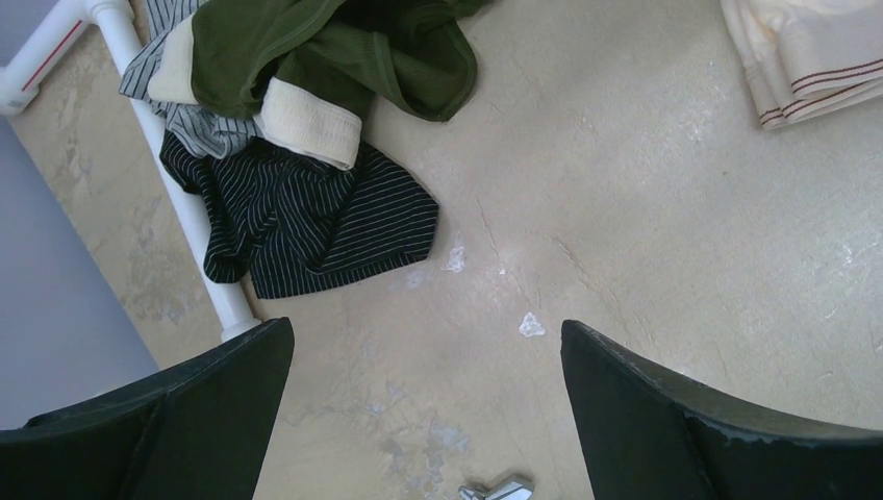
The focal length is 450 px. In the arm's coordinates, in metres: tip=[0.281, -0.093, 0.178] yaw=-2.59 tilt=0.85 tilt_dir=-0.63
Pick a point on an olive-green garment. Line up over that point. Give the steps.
Olive-green garment: pixel (354, 49)
Going straight down, the gripper lands at: (532, 272)
Offset right in the picture ≈ -0.096 m
Offset up in the picture ≈ 0.136 m
Picture right, in the arm's axes = (cos(yaw), sin(yaw)) = (cos(-2.59), sin(-2.59)) = (-0.852, -0.524)
Picture up, in the arm's axes = (-sin(yaw), cos(yaw)) = (0.524, -0.852)
Move = offset right × picture right + offset up × picture up = -0.096 × (-0.852, -0.524) + 0.136 × (0.524, -0.852) = (0.153, -0.066) m
New position = tip + move = (0.281, -0.093) + (0.153, -0.066) = (0.434, -0.159) m
Length of the move = √(0.153² + (-0.066)²) = 0.167 m
Lined up before moving (within 0.02 m)? 0.167 ≥ 0.02, so no
